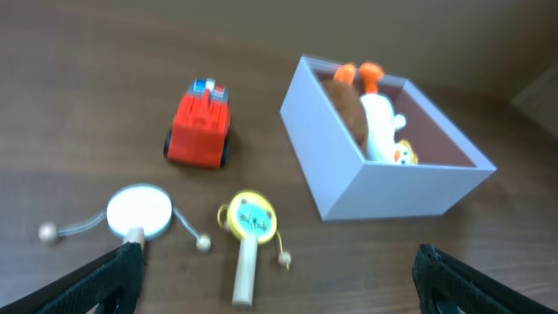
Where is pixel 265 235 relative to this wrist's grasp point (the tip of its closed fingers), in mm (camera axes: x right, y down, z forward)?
(-12, 36, 162)

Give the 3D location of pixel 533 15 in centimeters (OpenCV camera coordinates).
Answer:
(62.6, -35.2, 69.4)

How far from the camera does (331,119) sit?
292 millimetres

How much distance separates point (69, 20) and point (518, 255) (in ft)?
2.383

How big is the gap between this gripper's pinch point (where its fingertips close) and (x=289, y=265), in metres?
0.172

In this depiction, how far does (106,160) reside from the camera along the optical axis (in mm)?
273

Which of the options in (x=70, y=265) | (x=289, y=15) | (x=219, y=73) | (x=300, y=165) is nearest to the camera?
(x=70, y=265)

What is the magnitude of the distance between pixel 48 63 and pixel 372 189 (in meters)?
0.413

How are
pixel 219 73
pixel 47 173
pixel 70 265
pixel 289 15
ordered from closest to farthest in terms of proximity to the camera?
pixel 70 265, pixel 47 173, pixel 219 73, pixel 289 15

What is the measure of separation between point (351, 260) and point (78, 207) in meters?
0.252

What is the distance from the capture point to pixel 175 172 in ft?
0.950

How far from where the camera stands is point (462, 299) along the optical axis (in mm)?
71

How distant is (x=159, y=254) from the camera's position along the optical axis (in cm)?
22.6

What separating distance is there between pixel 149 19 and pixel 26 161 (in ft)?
1.227

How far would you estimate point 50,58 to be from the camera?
1.164 ft

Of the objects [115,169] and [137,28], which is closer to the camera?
[115,169]

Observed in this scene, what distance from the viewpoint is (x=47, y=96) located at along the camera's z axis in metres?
0.309

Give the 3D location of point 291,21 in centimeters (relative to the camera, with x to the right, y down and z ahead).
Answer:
(2.4, -28.2, 58.4)

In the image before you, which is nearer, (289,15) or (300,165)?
(300,165)

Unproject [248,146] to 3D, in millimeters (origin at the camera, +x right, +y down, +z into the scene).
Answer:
(-39, -14, 352)

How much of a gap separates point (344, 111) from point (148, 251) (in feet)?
0.802

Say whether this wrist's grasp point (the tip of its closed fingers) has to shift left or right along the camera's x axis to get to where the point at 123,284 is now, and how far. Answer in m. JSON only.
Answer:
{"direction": "left", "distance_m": 0.046}

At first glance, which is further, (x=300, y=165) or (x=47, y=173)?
(x=300, y=165)

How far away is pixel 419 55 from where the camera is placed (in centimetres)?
71.1

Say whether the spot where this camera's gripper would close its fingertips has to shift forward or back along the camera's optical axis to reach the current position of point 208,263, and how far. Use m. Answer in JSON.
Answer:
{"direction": "forward", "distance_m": 0.138}

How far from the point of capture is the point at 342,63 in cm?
68.1

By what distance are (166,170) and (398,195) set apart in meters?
0.244
